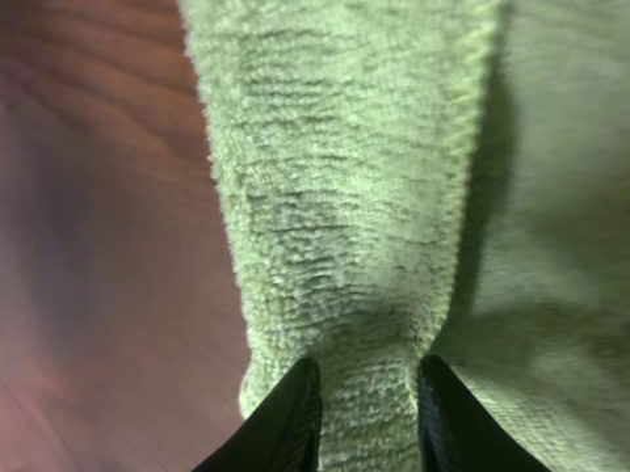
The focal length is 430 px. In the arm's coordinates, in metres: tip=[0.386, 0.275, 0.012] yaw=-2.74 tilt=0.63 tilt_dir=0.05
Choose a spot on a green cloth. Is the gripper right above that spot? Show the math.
Green cloth: pixel (500, 163)
Where the gripper would land: (369, 384)
Gap right in the picture ≈ 0.021 m
Gap up in the picture ≈ 0.050 m
Picture right, in the arm's axes = (cos(yaw), sin(yaw)) = (cos(-2.74), sin(-2.74)) = (-0.920, -0.391)
Picture up, in the arm's axes = (-sin(yaw), cos(yaw)) = (0.391, -0.920)
Move = gap right · picture right + gap up · picture up = 0.021 · (-0.920, -0.391) + 0.050 · (0.391, -0.920) = (0.000, -0.054) m
New position = tip + move = (0.386, 0.275) + (0.000, -0.054) = (0.386, 0.221) m
Length of the move = √(0.000² + (-0.054)²) = 0.054 m
Lined up (within 0.02 m)? 0.054 ≥ 0.02, so no
